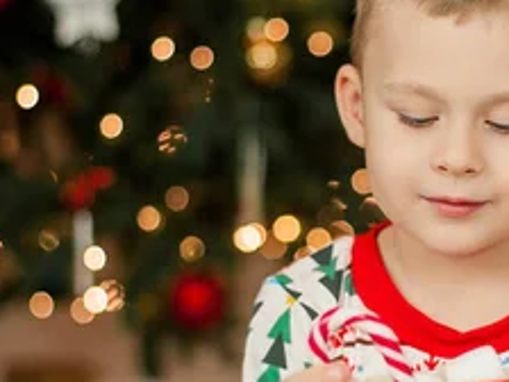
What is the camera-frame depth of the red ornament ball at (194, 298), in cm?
232.6
